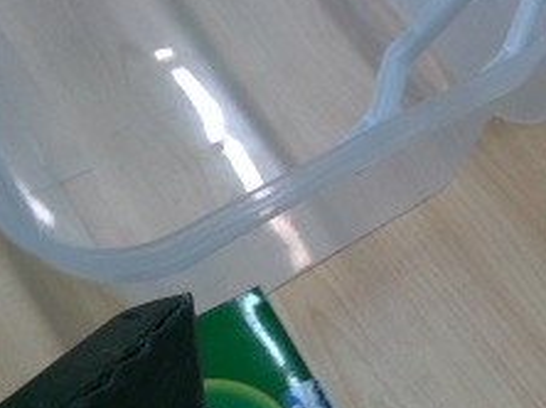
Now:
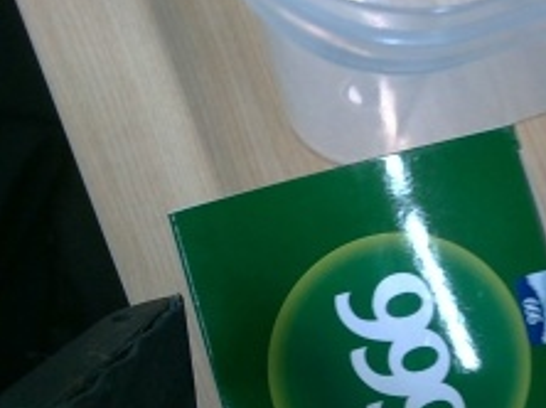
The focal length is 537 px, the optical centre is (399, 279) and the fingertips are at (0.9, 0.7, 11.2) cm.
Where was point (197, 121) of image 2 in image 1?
[52, 324]
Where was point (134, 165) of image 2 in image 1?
[0, 375]
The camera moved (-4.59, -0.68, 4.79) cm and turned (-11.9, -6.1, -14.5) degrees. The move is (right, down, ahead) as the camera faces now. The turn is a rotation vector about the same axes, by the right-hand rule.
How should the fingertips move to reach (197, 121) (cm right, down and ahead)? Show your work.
Match in image 1: (52, 324)
Lens distortion: small
Without the rotation = (52, 324) rotated by (11.9, 6.1, 14.5) degrees = (135, 136)
Shift in x = 135 - 197 = -62 px
Pixels from centre = 135 - 399 = -264 px
Depth = (focal length * move right - pixels from centre * move ahead) / shift = (537 * (-4.59) - (-264) * 4.79) / (-62) = (-2464.83 - (-1264.56)) / (-62) = -1200.27 / (-62) = 19.4 cm
Right of the camera = (x - centre x) * depth / focal length = (197 - 399) * 19.4 / 537 = -7.3 cm
Down from the camera = (y - centre y) * depth / focal length = (121 - 279) * 19.4 / 537 = -5.7 cm
Offset = (right, down, depth) - fingertips = (-7.3, -5.7, 19.4) - (0.9, 0.7, 11.2) = (-8.2, -6.4, 8.2) cm
Between the fingers? no
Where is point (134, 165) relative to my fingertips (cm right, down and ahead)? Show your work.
Match in image 1: (0, 375)
Lens distortion: small
Without the rotation = (0, 375) rotated by (11.9, 6.1, 14.5) degrees = (84, 172)
Shift in x = 84 - 134 = -50 px
Pixels from centre = 84 - 399 = -315 px
Depth = (focal length * move right - pixels from centre * move ahead) / shift = (537 * (-4.59) - (-315) * 4.79) / (-50) = (-2464.83 - (-1508.85)) / (-50) = -955.98 / (-50) = 19.1 cm
Right of the camera = (x - centre x) * depth / focal length = (134 - 399) * 19.1 / 537 = -9.4 cm
Down from the camera = (y - centre y) * depth / focal length = (165 - 279) * 19.1 / 537 = -4.1 cm
Offset = (right, down, depth) - fingertips = (-9.4, -4.1, 19.1) - (0.9, 0.7, 11.2) = (-10.3, -4.8, 7.9) cm
Between the fingers? no
